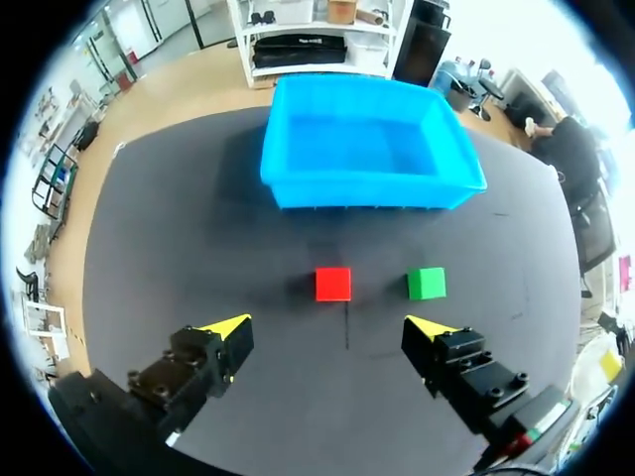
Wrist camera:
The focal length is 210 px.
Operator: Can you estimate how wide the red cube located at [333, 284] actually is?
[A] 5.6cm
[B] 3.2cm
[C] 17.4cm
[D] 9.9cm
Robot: B
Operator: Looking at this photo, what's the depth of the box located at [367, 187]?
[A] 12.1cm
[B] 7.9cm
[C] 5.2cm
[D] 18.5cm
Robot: D
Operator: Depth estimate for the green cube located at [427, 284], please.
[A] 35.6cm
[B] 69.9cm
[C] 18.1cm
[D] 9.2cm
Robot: C
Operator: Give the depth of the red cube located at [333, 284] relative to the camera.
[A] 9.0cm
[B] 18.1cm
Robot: B
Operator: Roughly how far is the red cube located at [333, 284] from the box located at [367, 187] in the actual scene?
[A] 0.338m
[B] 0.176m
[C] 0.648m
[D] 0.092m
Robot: D
